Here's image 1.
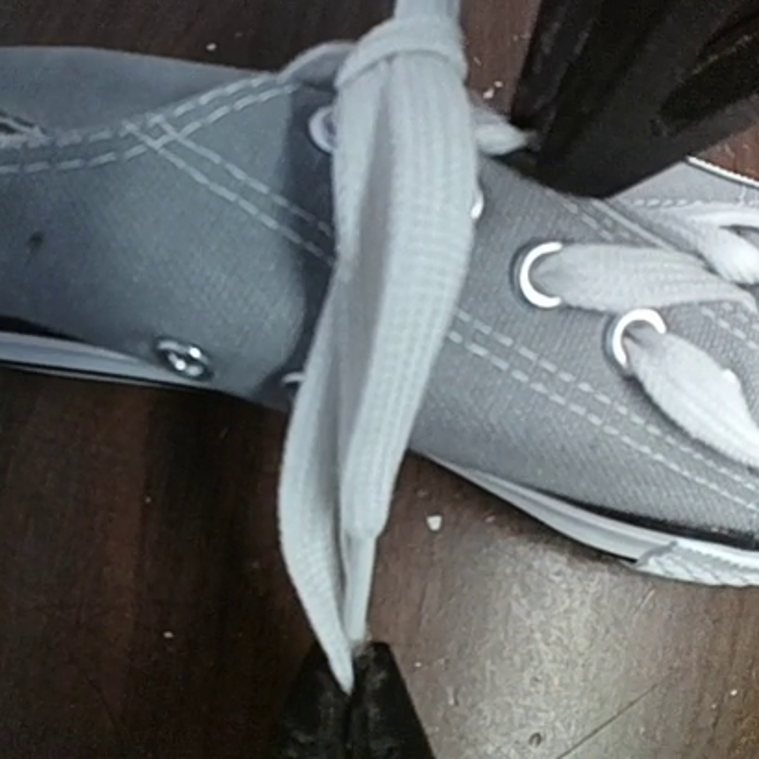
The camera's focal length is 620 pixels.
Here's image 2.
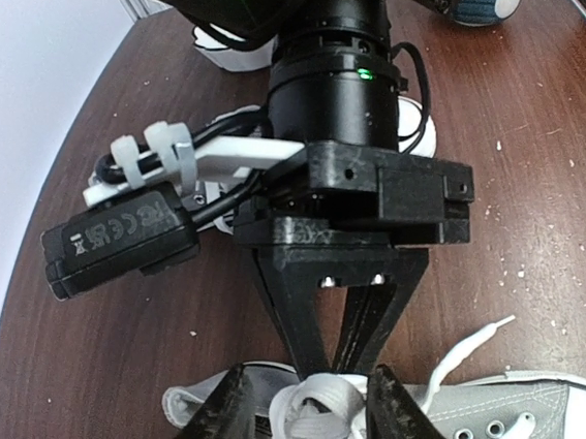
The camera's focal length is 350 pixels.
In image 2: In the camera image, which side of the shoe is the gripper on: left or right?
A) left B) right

A)

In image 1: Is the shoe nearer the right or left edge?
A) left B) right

B)

